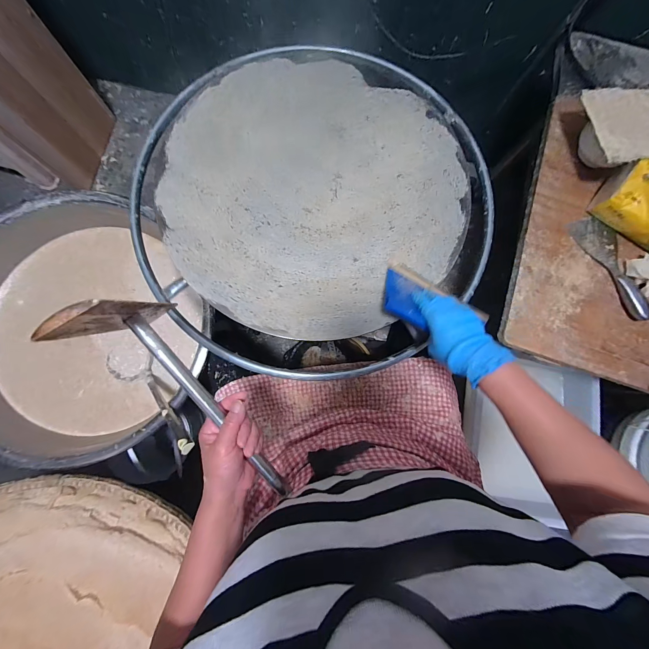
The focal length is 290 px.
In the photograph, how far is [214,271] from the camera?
502 millimetres

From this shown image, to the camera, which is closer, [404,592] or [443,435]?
[404,592]

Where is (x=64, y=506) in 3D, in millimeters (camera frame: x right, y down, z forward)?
(-509, 356, 562)

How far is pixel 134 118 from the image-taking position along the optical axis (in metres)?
1.120

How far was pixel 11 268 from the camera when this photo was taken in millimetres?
709

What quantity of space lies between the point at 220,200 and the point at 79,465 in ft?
1.986

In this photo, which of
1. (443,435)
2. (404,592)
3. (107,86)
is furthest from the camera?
(107,86)

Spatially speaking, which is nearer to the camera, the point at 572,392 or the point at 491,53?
the point at 572,392

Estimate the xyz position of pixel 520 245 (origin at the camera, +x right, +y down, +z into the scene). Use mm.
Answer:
(390, -156, 571)

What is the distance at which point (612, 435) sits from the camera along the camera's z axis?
0.797 metres

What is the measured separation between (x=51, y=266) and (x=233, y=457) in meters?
0.756

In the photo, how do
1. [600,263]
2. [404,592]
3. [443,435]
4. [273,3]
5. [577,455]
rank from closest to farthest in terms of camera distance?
[404,592]
[577,455]
[443,435]
[600,263]
[273,3]

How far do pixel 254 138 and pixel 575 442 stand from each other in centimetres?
67.4

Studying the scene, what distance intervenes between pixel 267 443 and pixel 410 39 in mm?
1093

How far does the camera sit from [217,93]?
543mm

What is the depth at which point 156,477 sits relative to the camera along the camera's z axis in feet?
2.610

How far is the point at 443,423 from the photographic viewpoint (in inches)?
20.99

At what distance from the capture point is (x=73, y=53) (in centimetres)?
103.2

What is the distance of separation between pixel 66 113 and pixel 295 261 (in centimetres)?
104.1

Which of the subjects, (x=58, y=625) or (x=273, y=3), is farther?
(x=273, y=3)

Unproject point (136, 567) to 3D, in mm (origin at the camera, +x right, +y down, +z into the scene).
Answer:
(-356, 461, 545)

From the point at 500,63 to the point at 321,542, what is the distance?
121.7cm

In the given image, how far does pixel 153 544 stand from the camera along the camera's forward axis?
0.570 m
